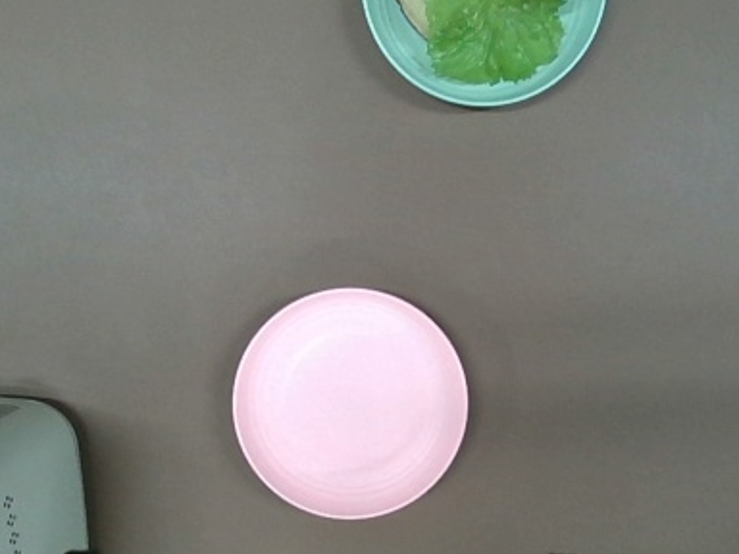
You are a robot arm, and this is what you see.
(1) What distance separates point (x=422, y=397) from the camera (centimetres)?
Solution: 64.0 centimetres from the camera.
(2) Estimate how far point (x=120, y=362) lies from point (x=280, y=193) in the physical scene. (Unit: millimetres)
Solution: roughly 200 millimetres
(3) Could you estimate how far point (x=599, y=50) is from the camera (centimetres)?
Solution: 62.7 centimetres.
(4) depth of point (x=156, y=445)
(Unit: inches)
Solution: Maybe 25.3 inches.
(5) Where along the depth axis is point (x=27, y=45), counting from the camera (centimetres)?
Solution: Around 62.2 centimetres.
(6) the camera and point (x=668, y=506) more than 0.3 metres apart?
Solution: Yes
